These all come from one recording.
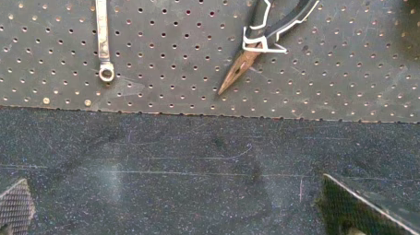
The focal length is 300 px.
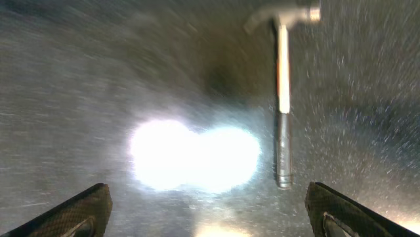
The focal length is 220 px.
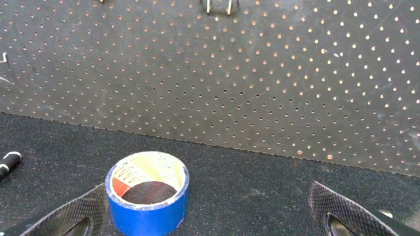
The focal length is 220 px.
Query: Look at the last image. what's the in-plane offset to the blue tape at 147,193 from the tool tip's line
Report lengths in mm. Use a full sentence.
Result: For a straight-on approach to the blue tape at 147,193, shift the end effector 83 mm left and 145 mm down.
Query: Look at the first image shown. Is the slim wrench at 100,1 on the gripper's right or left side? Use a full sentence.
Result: To bring the tool in line with the slim wrench at 100,1, nudge it left.
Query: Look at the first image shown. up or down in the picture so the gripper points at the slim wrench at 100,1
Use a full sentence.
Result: Seen from the hand camera, aiming at the slim wrench at 100,1 calls for a shift up.
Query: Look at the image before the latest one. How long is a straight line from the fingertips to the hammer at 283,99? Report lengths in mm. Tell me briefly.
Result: The hammer at 283,99 lies roughly 158 mm from the fingertips.
